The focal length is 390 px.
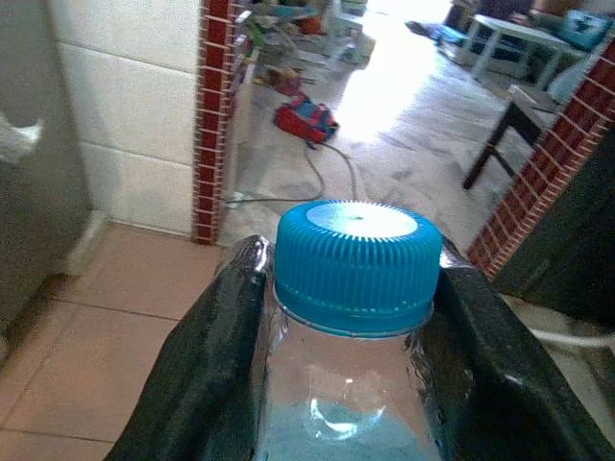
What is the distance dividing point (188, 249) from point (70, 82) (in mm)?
486

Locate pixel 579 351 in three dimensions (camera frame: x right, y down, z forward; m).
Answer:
(0.774, 0.351, 1.072)

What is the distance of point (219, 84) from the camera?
82.6 cm

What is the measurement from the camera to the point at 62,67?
797 mm

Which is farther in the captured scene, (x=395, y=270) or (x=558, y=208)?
(x=558, y=208)

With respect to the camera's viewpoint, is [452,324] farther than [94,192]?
No

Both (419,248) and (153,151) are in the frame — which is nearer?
(419,248)

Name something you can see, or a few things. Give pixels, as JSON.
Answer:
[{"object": "clear bottle", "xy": [336, 404]}]

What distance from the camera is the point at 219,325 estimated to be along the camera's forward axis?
60 mm

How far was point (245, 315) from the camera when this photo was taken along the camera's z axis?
0.201ft

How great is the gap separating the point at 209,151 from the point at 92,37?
1.053 ft

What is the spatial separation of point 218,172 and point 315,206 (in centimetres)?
91.9

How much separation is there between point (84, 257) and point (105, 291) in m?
0.097

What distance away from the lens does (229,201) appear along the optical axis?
1.228 meters

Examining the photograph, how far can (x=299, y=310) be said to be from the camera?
6.7 cm

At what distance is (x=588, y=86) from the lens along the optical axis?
92.7 cm

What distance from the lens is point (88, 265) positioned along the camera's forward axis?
977mm

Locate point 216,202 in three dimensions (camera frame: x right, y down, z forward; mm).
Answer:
(-230, -65, 1016)
